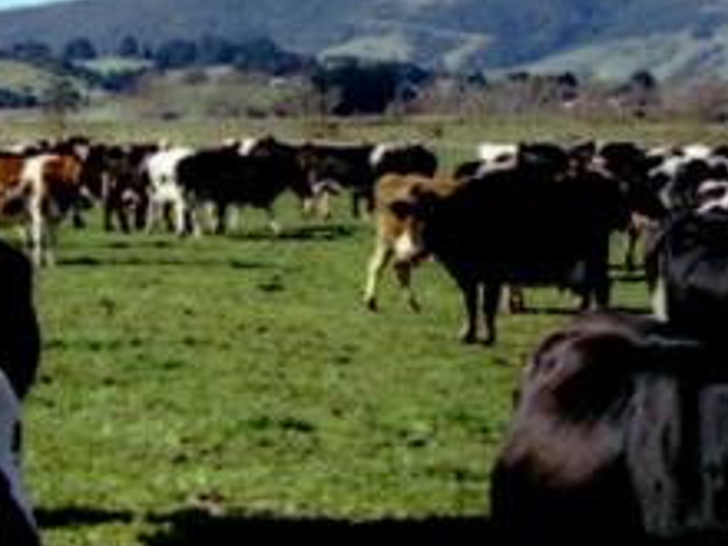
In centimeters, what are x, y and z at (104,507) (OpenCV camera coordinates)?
(-172, 155, 1402)

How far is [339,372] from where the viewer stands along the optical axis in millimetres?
21316

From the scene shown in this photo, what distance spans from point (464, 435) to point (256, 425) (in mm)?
1708

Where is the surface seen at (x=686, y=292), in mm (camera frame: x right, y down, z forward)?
(3047, 191, 20322)

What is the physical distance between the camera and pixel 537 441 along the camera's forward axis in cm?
809

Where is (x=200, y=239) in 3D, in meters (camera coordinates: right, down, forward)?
(-3.34, -0.67, 43.22)

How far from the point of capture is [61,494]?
14.5 meters

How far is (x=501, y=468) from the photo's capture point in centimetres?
827

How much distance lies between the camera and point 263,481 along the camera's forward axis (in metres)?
15.0

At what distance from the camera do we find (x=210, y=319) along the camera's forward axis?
26479mm

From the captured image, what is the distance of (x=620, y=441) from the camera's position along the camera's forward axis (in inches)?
305

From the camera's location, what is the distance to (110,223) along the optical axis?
158ft

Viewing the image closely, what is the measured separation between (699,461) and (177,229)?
38580 mm

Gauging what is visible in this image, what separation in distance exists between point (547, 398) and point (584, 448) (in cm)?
53

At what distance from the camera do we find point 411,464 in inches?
621
